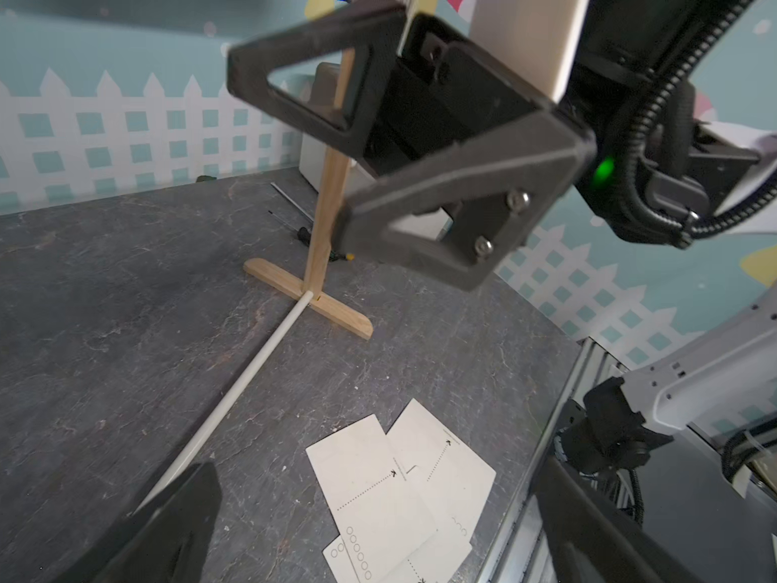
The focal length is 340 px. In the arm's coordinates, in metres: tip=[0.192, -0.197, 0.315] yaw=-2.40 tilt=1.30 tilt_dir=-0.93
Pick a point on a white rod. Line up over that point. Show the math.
White rod: pixel (215, 418)
Going straight down, the gripper lands: below the picture
Gap right in the picture ≈ -0.084 m
Gap up in the picture ≈ 0.141 m
Picture right, in the arm's axes = (cos(yaw), sin(yaw)) = (cos(-2.40), sin(-2.40)) = (-0.737, -0.675)
Picture up, in the arm's axes = (-sin(yaw), cos(yaw)) = (0.675, -0.737)
Move = gap right * picture right + gap up * picture up = -0.084 * (-0.737, -0.675) + 0.141 * (0.675, -0.737) = (0.157, -0.047) m
New position = tip + move = (0.192, -0.197) + (0.157, -0.047) = (0.349, -0.244) m
Distance to move = sqrt(0.157^2 + (-0.047)^2) = 0.164 m
Lined up to begin with (within 0.02 m)? 0.164 >= 0.02, so no
